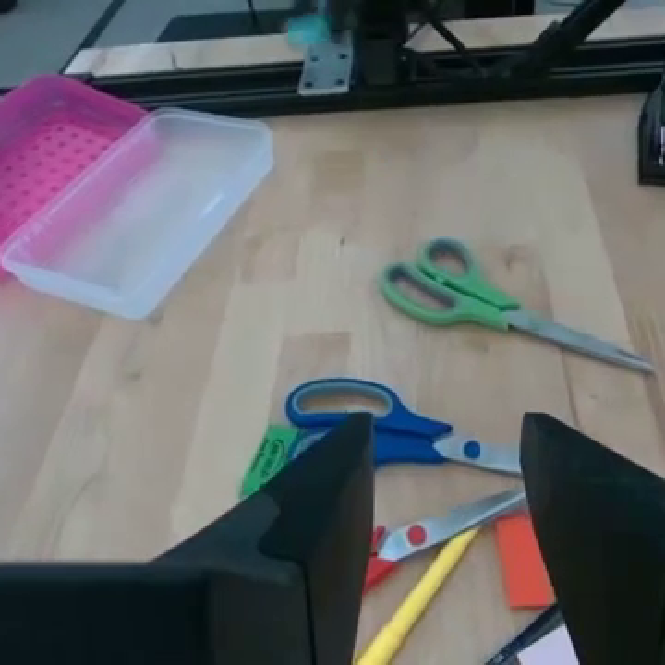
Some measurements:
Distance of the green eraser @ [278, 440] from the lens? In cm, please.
35.8 cm
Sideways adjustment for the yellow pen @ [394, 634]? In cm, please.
Left by 1.2 cm
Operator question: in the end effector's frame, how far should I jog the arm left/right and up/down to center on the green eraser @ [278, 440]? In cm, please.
Left by 8.2 cm; down by 12.5 cm
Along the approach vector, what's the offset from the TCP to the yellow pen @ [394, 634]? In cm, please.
12.2 cm
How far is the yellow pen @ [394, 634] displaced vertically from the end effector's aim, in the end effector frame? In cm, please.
Down by 17.5 cm
